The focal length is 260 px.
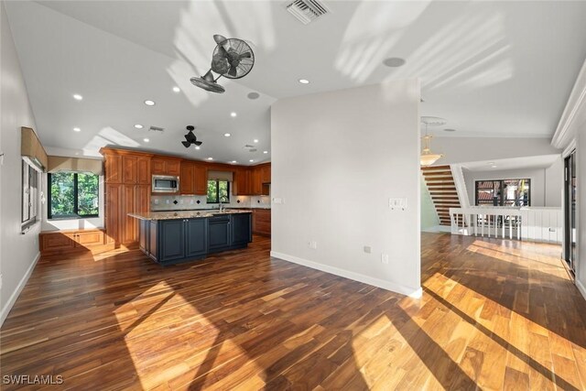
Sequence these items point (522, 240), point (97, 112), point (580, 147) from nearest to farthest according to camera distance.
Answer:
1. point (580, 147)
2. point (97, 112)
3. point (522, 240)

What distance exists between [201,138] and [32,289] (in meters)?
4.27

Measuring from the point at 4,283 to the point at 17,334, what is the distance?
56cm

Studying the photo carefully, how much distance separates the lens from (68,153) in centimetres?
642

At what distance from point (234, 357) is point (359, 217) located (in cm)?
255

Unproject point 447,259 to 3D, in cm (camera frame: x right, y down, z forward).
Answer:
(311, 129, 527)

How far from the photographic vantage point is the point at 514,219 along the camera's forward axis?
7.88 m

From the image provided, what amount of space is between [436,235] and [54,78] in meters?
9.64

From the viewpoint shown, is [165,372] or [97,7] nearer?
[165,372]

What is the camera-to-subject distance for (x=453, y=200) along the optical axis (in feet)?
28.9

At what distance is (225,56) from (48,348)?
114 inches

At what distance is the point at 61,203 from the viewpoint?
6.35 meters

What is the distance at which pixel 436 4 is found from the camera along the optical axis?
2037 mm

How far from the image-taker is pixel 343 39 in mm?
2680

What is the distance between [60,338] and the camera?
2.34 meters

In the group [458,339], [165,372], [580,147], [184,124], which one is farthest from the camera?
[184,124]

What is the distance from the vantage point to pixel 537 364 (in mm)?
2002

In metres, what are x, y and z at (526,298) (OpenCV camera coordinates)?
(2.97, 1.31, 3.32)

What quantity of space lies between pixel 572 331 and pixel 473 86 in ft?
9.41

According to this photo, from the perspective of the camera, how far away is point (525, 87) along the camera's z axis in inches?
128

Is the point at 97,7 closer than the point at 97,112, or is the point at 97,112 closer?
the point at 97,7

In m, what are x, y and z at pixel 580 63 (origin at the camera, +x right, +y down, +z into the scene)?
(2.81, -1.29, 2.56)

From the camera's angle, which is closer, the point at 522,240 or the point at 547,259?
the point at 547,259
